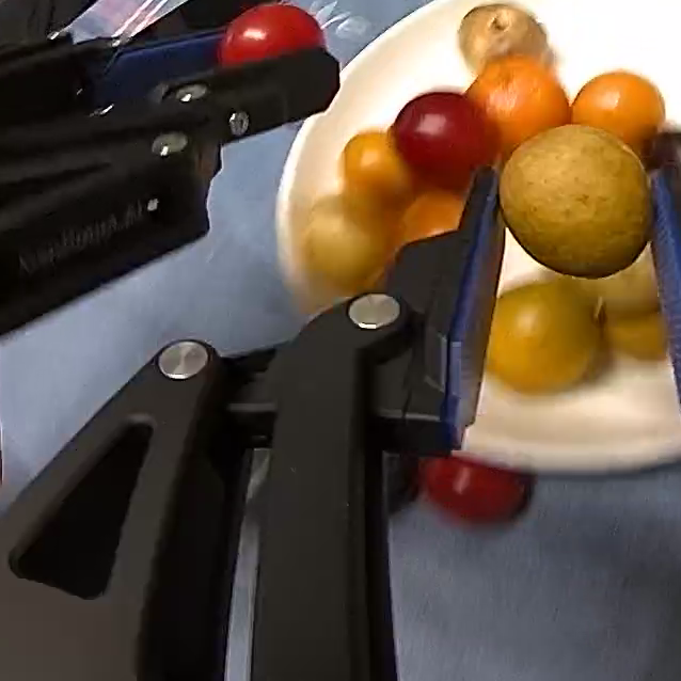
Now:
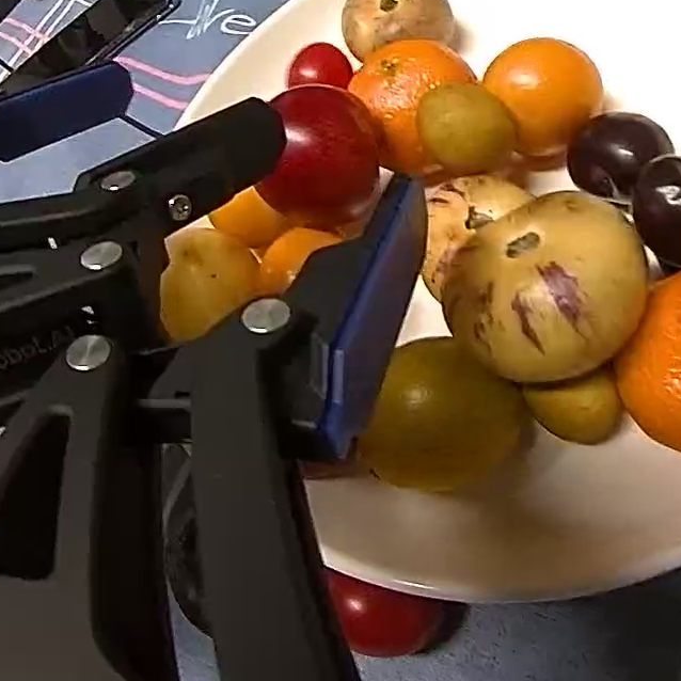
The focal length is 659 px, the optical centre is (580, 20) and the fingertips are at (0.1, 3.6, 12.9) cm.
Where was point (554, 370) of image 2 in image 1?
[634, 299]
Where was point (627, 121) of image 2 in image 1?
out of view
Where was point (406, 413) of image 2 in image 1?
[516, 334]
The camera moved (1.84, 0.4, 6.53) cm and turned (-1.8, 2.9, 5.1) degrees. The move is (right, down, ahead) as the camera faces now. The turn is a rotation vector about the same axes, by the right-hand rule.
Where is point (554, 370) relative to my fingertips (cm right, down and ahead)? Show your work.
Same point in image 1: (634, 299)
Lens distortion: too large to triangulate
Depth ≈ 11.7 cm
Right of the camera ≈ -0.5 cm
Down from the camera ≈ 6.9 cm
From the fingertips = (right, down, depth) − fingertips = (-0.5, 6.9, 11.7) − (0.1, 3.6, 12.9) = (-0.6, 3.3, -1.2) cm
Between the fingers? no
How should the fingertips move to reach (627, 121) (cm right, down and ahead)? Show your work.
Same point in image 1: out of view, so can't triangulate
Depth ≈ 18.7 cm
Right of the camera = (x − centre x) × depth ÷ focal length = (627 − 580) × 18.7 ÷ 659 = 1.3 cm
Down from the camera = (y − centre y) × depth ÷ focal length = (121 − 20) × 18.7 ÷ 659 = 2.9 cm
From the fingertips = (right, down, depth) − fingertips = (1.3, 2.9, 18.7) − (0.1, 3.6, 12.9) = (1.2, -0.7, 5.8) cm
Between the fingers? no
